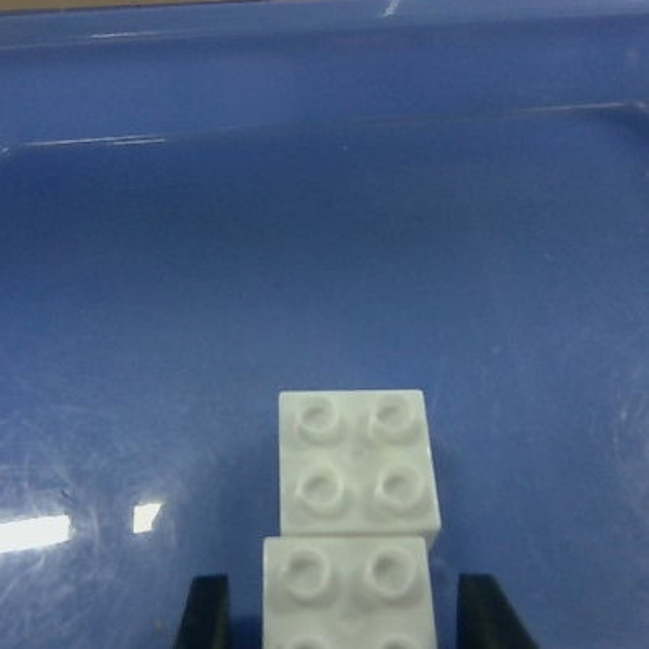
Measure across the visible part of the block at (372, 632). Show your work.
Physical size ≈ 3.2 cm
Opposite edges: (263, 632), (434, 632)
Size in pixels = 434 − 263 = 171 px
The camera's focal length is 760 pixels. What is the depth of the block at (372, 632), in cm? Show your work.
Distance from the camera = focal length × physical size / size in pixels = 760 × 3.2 / 171 = 14.2 cm
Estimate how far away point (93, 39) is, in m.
0.218
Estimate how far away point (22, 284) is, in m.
0.207
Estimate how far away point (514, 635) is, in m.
0.130
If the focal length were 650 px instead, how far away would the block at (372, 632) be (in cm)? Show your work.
Distance from the camera = focal length × physical size / size in pixels = 650 × 3.2 / 171 = 12.2 cm
